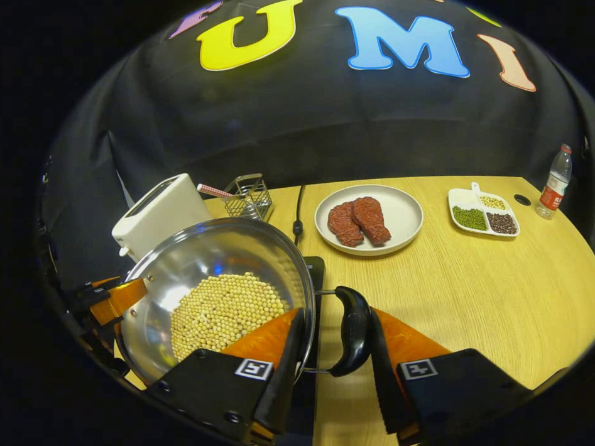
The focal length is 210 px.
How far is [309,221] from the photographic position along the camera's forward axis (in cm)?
41.8

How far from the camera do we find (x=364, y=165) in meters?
0.51

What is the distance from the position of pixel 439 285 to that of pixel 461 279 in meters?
0.04

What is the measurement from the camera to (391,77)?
12.89 inches

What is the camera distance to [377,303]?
24.0 centimetres

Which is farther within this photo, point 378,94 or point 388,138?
point 388,138

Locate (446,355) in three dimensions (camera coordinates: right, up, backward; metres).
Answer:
(0.060, -0.066, -0.050)

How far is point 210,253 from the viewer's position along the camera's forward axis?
0.26 m

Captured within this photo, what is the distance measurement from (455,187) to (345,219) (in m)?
0.33

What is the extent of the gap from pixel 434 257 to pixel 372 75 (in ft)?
1.57

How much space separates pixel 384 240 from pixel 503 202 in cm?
33.0

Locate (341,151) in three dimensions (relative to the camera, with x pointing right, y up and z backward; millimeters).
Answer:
(109, 214, -493)

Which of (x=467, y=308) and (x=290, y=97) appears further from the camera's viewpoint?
(x=290, y=97)

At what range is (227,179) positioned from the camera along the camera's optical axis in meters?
0.60

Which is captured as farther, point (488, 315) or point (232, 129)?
point (232, 129)

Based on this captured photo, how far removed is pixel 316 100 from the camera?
1.349 feet

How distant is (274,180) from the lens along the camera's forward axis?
1.922 feet
